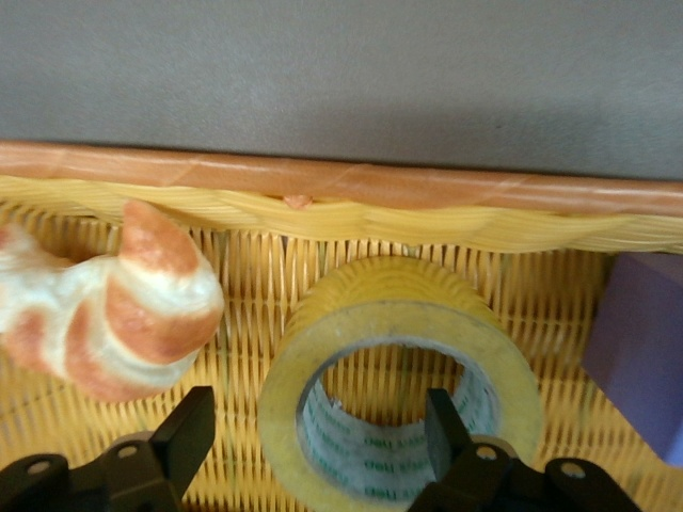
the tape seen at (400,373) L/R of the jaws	right
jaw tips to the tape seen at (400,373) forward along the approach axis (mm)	50
